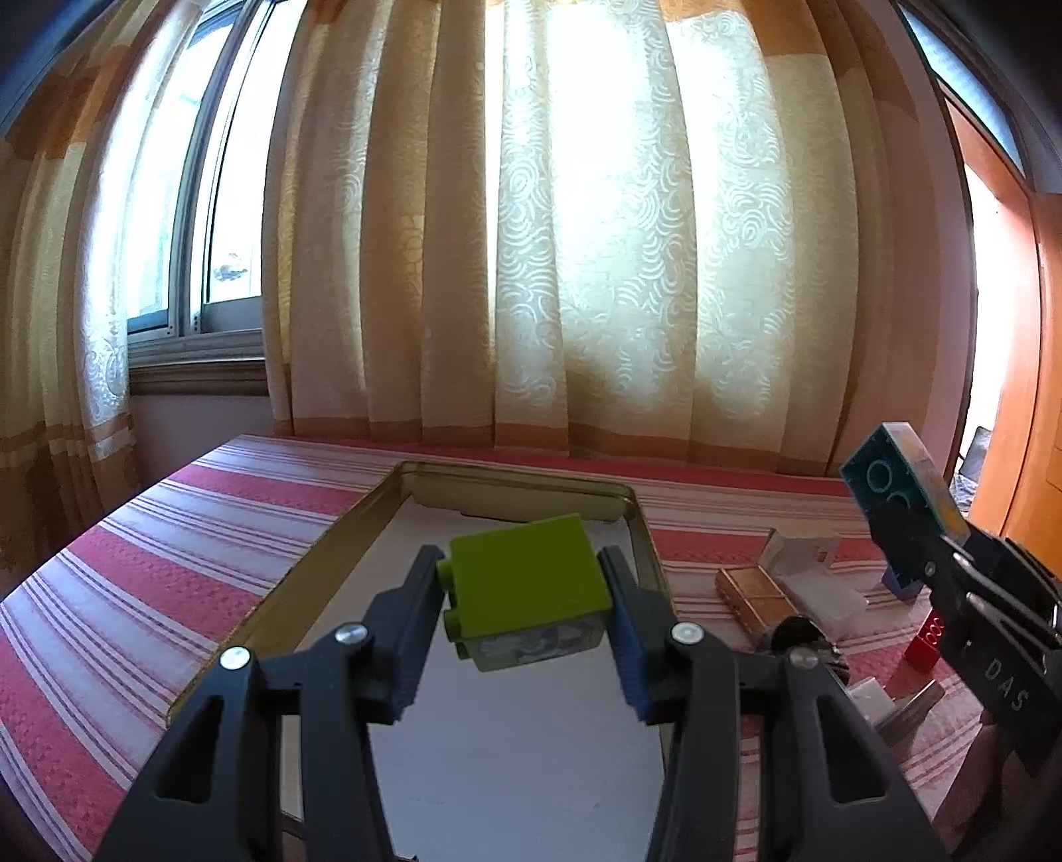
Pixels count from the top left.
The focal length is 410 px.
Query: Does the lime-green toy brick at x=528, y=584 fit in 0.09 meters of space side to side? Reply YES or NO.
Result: YES
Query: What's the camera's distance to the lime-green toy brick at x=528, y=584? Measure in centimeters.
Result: 9.9 centimeters
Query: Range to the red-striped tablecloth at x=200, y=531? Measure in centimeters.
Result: 27.5 centimeters
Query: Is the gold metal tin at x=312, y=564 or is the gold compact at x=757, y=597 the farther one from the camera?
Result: the gold compact
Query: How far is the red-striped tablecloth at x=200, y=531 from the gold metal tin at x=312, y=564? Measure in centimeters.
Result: 18.2 centimeters
